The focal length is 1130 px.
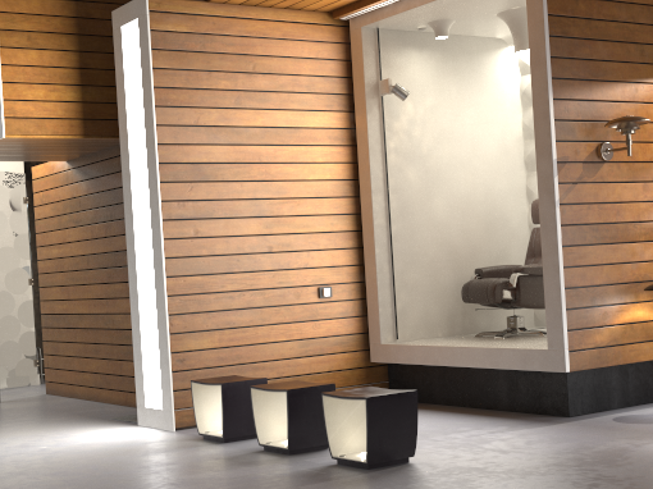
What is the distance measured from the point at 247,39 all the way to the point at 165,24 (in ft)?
2.23

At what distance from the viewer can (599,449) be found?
622 cm

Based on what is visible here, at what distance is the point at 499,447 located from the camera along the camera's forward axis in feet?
21.3

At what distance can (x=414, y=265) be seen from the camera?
901 cm

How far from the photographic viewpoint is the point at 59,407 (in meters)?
9.84

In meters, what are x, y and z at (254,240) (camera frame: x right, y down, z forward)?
(-0.54, -0.03, 8.37)

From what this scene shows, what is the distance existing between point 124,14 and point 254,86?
107cm

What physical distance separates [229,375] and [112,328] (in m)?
2.47

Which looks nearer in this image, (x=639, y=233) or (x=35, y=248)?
(x=639, y=233)

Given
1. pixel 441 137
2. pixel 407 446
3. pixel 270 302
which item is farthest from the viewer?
pixel 441 137

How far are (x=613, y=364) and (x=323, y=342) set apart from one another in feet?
7.31

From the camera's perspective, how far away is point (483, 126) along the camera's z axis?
31.2 ft

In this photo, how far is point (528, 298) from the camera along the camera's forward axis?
8.55 meters

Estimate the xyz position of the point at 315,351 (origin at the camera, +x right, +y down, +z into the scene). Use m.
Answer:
(-0.08, 0.82, 8.63)

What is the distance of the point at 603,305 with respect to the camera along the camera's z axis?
7.52m

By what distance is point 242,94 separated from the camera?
838 cm

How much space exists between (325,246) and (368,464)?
119 inches

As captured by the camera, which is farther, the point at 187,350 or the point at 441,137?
the point at 441,137

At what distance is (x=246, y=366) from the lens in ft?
27.1

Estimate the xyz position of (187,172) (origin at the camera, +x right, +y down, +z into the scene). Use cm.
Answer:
(-99, -52, 807)

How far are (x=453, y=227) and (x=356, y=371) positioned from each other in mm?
1447

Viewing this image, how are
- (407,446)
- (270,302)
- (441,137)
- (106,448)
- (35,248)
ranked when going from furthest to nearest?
(35,248) > (441,137) > (270,302) > (106,448) > (407,446)

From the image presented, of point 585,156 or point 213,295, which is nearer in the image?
point 585,156
